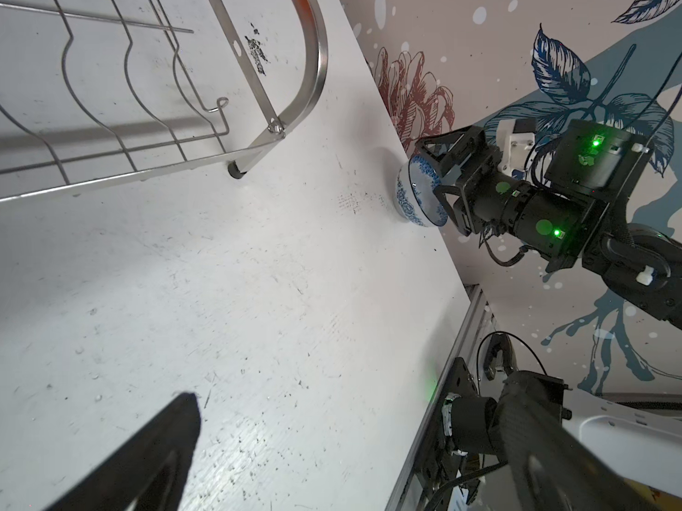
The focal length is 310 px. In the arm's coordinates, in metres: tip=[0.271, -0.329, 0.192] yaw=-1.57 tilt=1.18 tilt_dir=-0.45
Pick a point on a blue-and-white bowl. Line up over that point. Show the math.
Blue-and-white bowl: at (416, 202)
Where the gripper would land: (145, 414)
Error right in the picture: about 0.274 m
Error up in the picture: about 0.256 m
Picture right, in the arm's axes = (cos(yaw), sin(yaw)) = (cos(-1.57), sin(-1.57)) = (0.001, -1.000)
Picture up, in the arm's axes = (-sin(yaw), cos(yaw)) = (1.000, 0.001)
Move = error right * picture right + error up * picture up = 0.274 * (0.001, -1.000) + 0.256 * (1.000, 0.001) = (0.256, -0.274) m
Target = tip + move = (0.271, -0.329) + (0.256, -0.274) = (0.527, -0.603) m
Length of the move = sqrt(0.256^2 + (-0.274)^2) = 0.375 m
Lined up before the move (within 0.02 m)? 0.375 >= 0.02, so no
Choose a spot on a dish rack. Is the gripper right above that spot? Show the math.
Dish rack: at (75, 145)
Where the gripper would land: (145, 414)
Error right in the picture: about -0.090 m
Error up in the picture: about 0.152 m
Picture right, in the arm's axes = (cos(yaw), sin(yaw)) = (cos(-1.57), sin(-1.57)) = (0.001, -1.000)
Picture up, in the arm's axes = (-sin(yaw), cos(yaw)) = (1.000, 0.001)
Move = error right * picture right + error up * picture up = -0.090 * (0.001, -1.000) + 0.152 * (1.000, 0.001) = (0.152, 0.090) m
Target = tip + move = (0.271, -0.329) + (0.152, 0.090) = (0.423, -0.239) m
Length of the move = sqrt(0.152^2 + 0.090^2) = 0.177 m
Lined up (within 0.02 m)? 0.177 >= 0.02, so no
